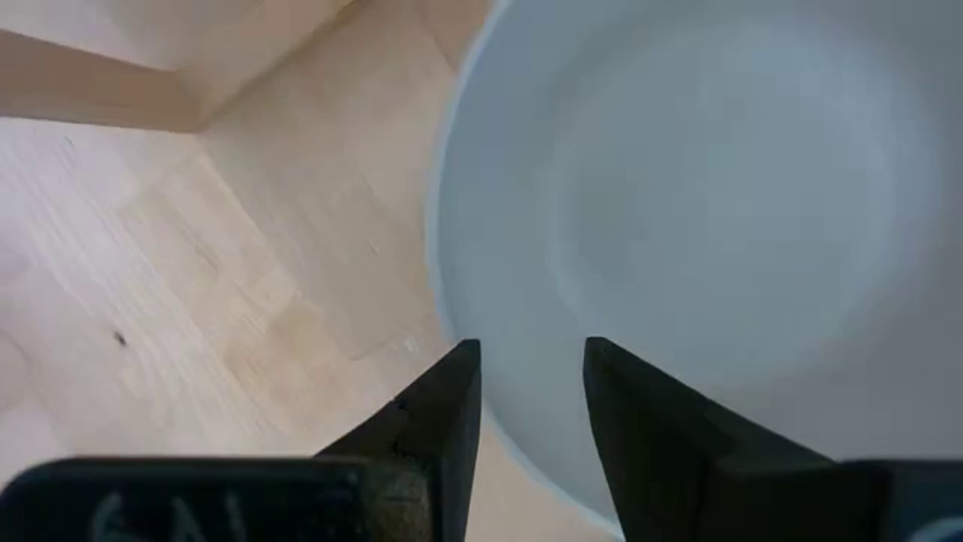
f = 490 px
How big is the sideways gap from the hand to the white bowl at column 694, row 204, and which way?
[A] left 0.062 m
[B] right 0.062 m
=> B
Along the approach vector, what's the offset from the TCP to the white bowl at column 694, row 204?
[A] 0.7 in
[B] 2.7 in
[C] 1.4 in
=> B
